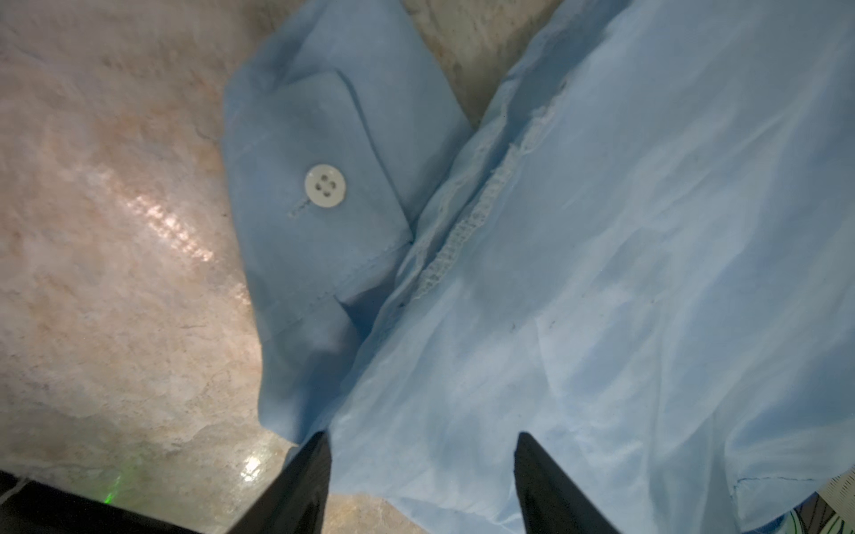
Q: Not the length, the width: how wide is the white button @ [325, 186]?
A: 0.5 in
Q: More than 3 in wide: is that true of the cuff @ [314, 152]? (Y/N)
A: N
